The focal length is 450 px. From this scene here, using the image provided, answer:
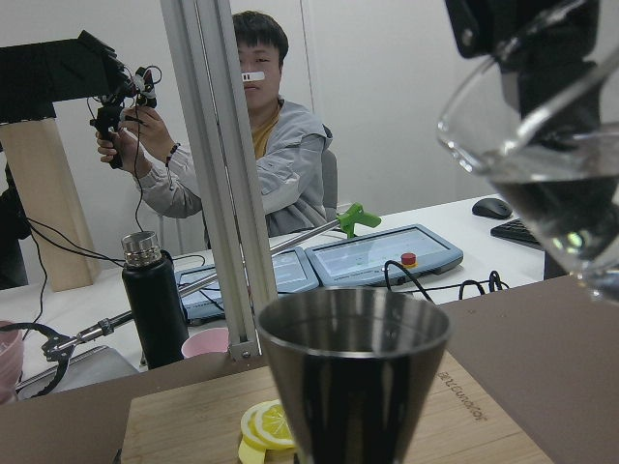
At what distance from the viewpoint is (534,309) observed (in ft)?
1.84

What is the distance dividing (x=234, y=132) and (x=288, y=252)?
598mm

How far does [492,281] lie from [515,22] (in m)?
0.62

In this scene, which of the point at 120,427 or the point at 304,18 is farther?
the point at 304,18

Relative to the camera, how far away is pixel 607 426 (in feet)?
1.23

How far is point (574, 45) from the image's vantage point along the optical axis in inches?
4.80

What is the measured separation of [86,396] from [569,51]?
551 mm

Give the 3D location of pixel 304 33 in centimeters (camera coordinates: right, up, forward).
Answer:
(-3.0, 102.3, 228.5)

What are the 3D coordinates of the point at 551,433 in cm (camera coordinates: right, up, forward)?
(20.4, -16.8, 37.7)

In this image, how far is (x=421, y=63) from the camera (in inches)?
97.30

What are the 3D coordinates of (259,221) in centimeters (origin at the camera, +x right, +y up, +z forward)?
(-5.4, 1.4, 48.3)

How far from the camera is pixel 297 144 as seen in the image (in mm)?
1230

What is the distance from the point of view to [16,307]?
3.313 feet

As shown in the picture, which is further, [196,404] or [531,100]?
[196,404]

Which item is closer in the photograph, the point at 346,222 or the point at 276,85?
the point at 346,222

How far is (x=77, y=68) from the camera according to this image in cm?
94.6

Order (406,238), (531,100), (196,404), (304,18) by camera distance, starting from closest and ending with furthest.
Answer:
(531,100)
(196,404)
(406,238)
(304,18)

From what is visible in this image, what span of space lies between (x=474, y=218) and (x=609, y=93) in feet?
3.68

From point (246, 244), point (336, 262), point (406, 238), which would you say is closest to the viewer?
point (246, 244)

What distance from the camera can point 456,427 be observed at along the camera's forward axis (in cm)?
37.5

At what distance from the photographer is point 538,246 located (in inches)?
38.30

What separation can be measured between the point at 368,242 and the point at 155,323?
54.2cm

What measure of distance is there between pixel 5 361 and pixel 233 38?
557mm
